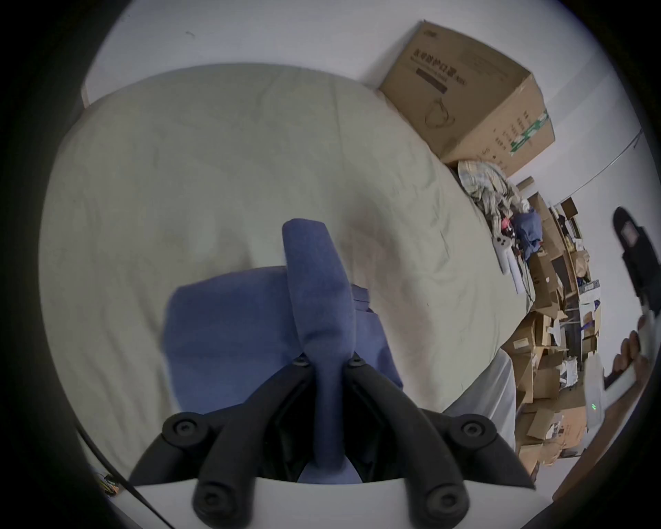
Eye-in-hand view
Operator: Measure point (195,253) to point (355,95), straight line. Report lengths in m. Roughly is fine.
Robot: 0.74 metres
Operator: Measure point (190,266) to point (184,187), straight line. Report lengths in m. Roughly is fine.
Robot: 0.12 metres
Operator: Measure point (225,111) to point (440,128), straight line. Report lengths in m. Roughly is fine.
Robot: 0.67 metres
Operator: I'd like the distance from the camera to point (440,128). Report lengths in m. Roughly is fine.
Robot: 0.51 metres
